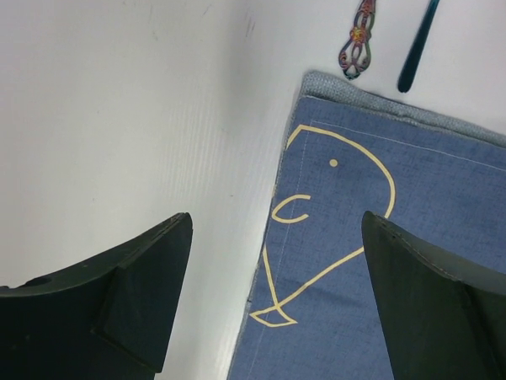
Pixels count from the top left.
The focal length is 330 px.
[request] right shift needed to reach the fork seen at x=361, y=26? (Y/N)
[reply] Y
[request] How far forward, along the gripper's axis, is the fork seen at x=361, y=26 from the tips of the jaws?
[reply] 18 centimeters
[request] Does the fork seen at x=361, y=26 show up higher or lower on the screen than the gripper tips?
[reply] higher
